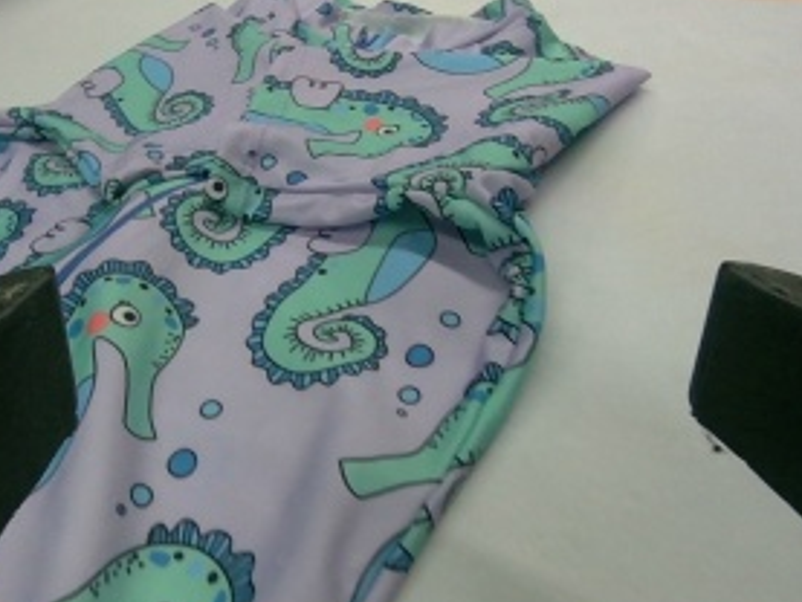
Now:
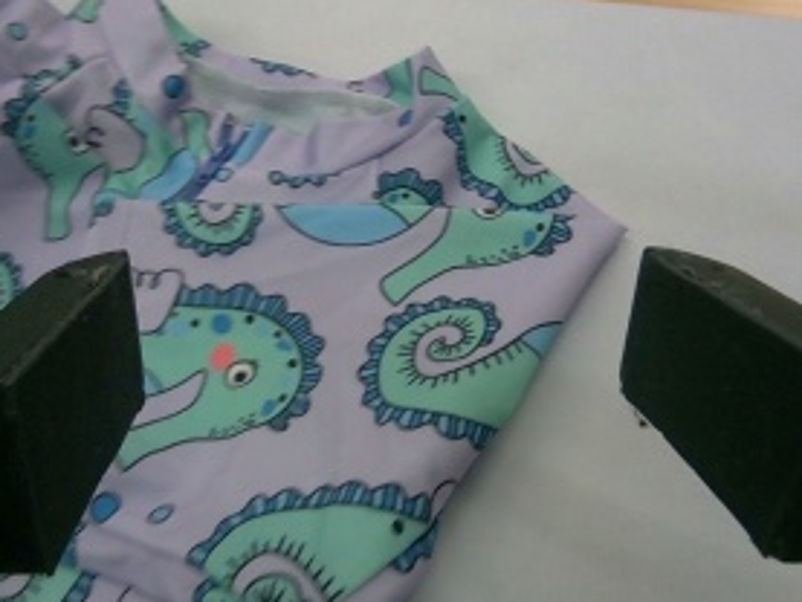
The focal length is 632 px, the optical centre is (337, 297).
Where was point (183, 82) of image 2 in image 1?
[335, 7]
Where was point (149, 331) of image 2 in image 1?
[320, 107]
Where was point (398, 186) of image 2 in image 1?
[497, 48]
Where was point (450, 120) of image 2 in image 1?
[531, 20]
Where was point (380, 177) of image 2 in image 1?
[482, 48]
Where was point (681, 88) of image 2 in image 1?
[681, 23]
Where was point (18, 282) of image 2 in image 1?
[209, 105]
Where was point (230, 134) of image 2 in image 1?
[366, 35]
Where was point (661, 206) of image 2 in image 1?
[670, 70]
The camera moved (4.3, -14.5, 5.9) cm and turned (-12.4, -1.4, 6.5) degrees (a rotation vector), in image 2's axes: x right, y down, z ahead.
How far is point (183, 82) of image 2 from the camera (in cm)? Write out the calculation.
Same point in image 1: (335, 7)
Lens distortion: small
With the camera's turn undone = (335, 7) rotated by (12.4, 1.4, -6.5) degrees = (305, -178)
Parallax in y = -178 − 82 = -260 px
Pixels from centre = -178 − 297 = -475 px
Depth = (focal length × move down − pixels from centre × move ahead) ÷ parallax = (632 × (-14.5) − (-475) × 5.9) ÷ (-260) = (-9164 − (-2802.5)) ÷ (-260) = -6361.5 ÷ (-260) = 24.5 cm
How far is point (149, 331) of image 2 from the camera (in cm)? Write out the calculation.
Same point in image 1: (320, 107)
Lens distortion: small
With the camera's turn undone = (320, 107) rotated by (12.4, 1.4, -6.5) degrees = (303, -52)
Parallax in y = -52 − 331 = -383 px
Pixels from centre = -52 − 297 = -349 px
Depth = (focal length × move down − pixels from centre × move ahead) ÷ parallax = (632 × (-14.5) − (-349) × 5.9) ÷ (-383) = (-9164 − (-2059.1)) ÷ (-383) = -7104.9 ÷ (-383) = 18.6 cm
